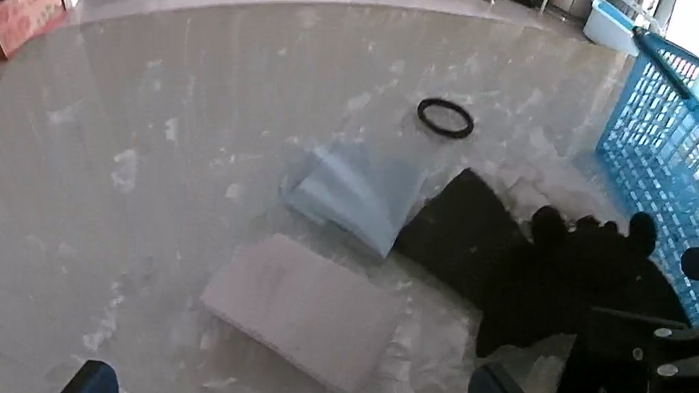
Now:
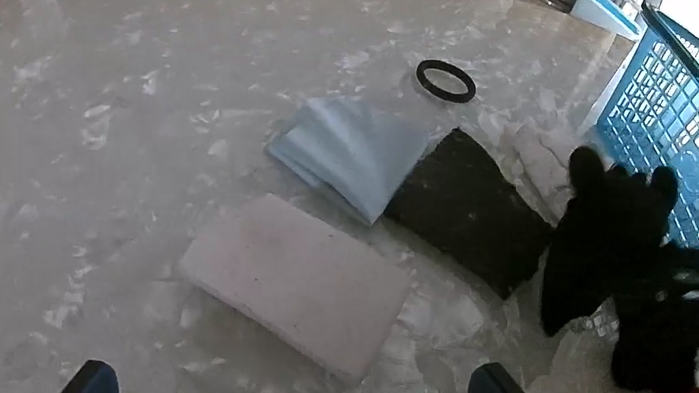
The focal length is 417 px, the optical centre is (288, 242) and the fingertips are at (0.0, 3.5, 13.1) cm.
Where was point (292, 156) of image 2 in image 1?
[299, 199]
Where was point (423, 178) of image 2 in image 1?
[430, 214]
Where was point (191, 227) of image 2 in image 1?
[211, 264]
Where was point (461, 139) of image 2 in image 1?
[466, 176]
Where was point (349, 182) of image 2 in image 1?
[355, 220]
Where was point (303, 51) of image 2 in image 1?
[313, 91]
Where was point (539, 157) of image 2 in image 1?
[534, 187]
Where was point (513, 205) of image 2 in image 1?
[510, 236]
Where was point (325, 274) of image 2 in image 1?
[325, 302]
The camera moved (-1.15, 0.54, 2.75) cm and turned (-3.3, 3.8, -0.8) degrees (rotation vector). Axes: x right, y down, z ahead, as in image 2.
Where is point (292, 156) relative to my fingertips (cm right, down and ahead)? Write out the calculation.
Match in image 1: (299, 199)
Lens distortion: small
Corrected for the turn = (299, 199) rotated by (3.3, -3.8, 0.8) degrees = (272, 174)
Disparity in x = 272 - 292 = -20 px
Pixels from centre = 272 - 288 = -16 px
Depth = (focal length * move right - pixels from centre * move ahead) / disparity = (417 * (-1.15) - (-16) * 2.75) / (-20) = (-479.55 - (-44)) / (-20) = -435.55 / (-20) = 21.8 cm
Right of the camera = (x - centre x) * depth / focal length = (292 - 288) * 21.8 / 417 = 0.2 cm
Down from the camera = (y - centre y) * depth / focal length = (156 - 242) * 21.8 / 417 = -4.5 cm
Offset = (right, down, depth) - fingertips = (0.2, -4.5, 21.8) - (0.0, 3.5, 13.1) = (0.2, -8.0, 8.7) cm
Would closing now pinch that exact spot? no
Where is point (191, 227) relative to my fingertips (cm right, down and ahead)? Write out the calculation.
Match in image 1: (211, 264)
Lens distortion: small
Corrected for the turn = (211, 264) rotated by (3.3, -3.8, 0.8) degrees = (182, 239)
Disparity in y = 239 - 227 = 12 px
Pixels from centre = 239 - 242 = -3 px
Depth = (focal length * move down - pixels from centre * move ahead) / disparity = (417 * 0.54 - (-3) * 2.75) / 12 = (225.18 - (-8.25)) / 12 = 233.43 / 12 = 19.5 cm
Right of the camera = (x - centre x) * depth / focal length = (191 - 288) * 19.5 / 417 = -4.5 cm
Down from the camera = (y - centre y) * depth / focal length = (227 - 242) * 19.5 / 417 = -0.7 cm
Offset = (right, down, depth) - fingertips = (-4.5, -0.7, 19.5) - (0.0, 3.5, 13.1) = (-4.5, -4.2, 6.4) cm
Would closing now pinch that exact spot? no
